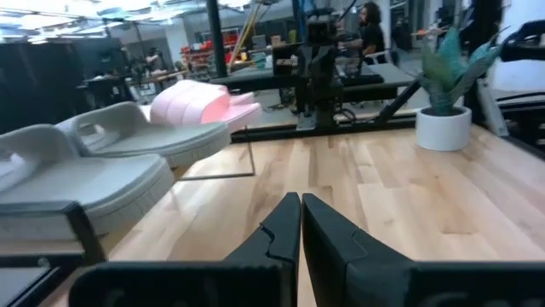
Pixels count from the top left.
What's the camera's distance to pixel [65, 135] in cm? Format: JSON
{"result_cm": 26.3}
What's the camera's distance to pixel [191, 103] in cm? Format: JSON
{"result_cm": 37.5}
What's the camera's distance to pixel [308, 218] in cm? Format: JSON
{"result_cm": 8.6}
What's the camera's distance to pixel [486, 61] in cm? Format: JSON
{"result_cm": 51.5}
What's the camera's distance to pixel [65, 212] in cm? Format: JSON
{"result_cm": 16.2}
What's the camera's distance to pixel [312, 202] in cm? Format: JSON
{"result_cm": 9.4}
